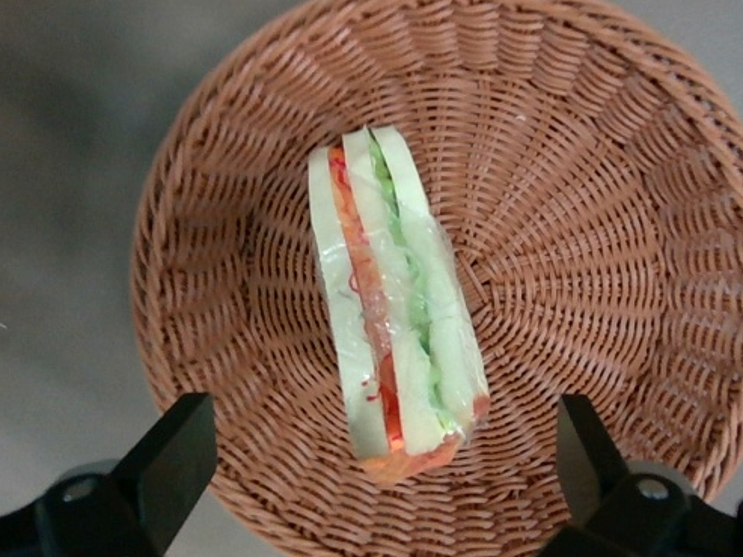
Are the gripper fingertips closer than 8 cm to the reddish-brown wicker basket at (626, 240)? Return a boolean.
False
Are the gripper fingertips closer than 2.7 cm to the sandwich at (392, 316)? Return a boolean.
False
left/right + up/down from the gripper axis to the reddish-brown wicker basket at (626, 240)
Right: 10.7 cm and up: 2.0 cm
